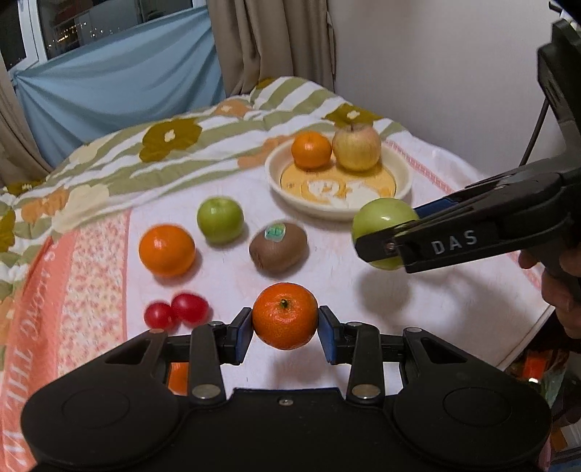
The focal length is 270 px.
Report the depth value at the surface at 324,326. 12.4 cm.
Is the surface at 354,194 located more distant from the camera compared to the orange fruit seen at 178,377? Yes.
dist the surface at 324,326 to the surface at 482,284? 23.1 cm.
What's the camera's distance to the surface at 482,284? 24.1 cm.
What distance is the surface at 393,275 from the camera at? 26.0 cm.
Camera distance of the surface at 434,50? 68.9 cm.
